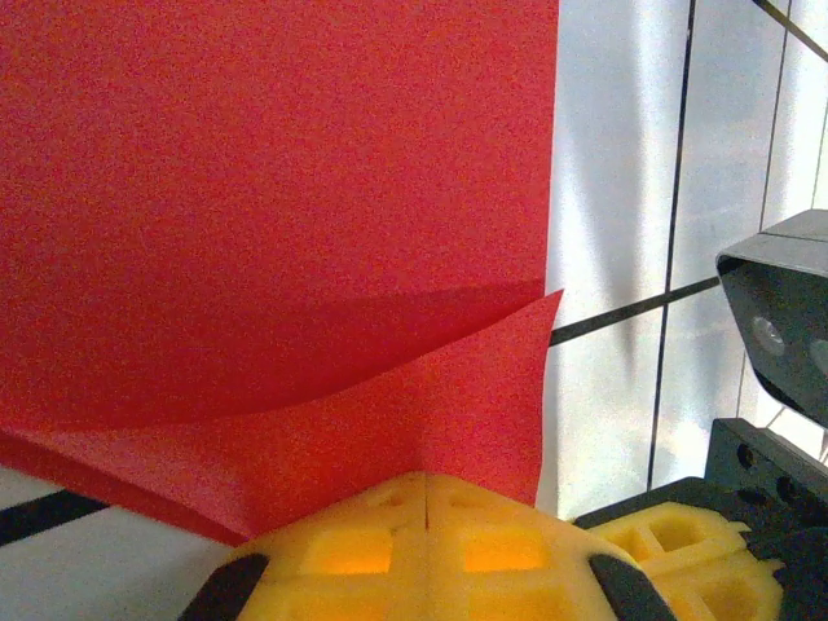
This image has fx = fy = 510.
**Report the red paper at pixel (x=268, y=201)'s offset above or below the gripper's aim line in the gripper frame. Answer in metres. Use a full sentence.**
In the wrist camera image, the vertical offset of the red paper at pixel (x=268, y=201) from the gripper's pointing line is 0.056 m up.

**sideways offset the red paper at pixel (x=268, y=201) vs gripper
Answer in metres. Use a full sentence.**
Centering the tool tip on the red paper at pixel (x=268, y=201) calls for a sideways translation of 0.020 m left.

